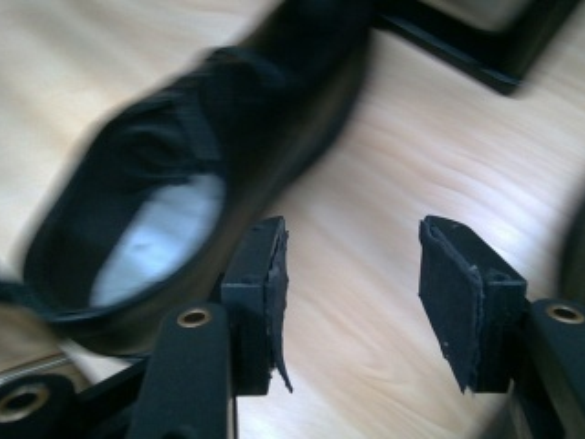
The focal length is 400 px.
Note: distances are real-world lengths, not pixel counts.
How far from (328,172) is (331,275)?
69 mm

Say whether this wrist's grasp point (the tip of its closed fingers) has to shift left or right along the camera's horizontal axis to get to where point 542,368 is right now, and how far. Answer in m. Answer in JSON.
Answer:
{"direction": "right", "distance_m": 0.022}

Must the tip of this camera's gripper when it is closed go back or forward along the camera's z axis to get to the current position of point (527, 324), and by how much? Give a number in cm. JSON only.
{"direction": "back", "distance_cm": 4.6}

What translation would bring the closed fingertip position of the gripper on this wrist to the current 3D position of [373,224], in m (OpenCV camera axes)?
(0.035, -0.004, 0.138)

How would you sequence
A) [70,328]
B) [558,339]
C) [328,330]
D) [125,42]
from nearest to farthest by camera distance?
[558,339] → [70,328] → [328,330] → [125,42]

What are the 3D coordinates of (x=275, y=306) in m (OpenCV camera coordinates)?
(-0.003, 0.016, 0.076)

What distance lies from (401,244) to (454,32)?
0.528 ft

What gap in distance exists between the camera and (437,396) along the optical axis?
0.698 feet

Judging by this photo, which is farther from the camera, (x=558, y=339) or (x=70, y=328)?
(x=70, y=328)

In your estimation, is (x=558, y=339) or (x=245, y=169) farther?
(x=245, y=169)

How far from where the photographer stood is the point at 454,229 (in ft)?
0.289

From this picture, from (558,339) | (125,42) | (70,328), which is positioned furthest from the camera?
(125,42)

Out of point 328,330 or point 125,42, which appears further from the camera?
point 125,42

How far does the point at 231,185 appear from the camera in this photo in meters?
0.175

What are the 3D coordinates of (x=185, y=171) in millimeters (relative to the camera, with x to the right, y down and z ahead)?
(-52, -24, 199)

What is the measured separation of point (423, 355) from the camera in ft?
0.723

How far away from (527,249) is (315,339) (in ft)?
0.454

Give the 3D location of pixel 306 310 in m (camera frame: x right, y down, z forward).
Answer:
(0.009, 0.054, 0.239)

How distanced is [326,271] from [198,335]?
0.184 meters

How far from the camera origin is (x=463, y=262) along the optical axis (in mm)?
74

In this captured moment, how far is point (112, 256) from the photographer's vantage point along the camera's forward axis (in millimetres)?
237

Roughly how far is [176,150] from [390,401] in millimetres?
173

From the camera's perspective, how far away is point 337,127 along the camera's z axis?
0.905ft

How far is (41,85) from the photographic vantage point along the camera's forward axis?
0.329m

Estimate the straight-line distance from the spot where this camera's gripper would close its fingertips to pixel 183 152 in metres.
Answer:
0.107

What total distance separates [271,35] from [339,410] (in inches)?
8.13

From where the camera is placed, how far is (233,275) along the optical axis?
7.5cm
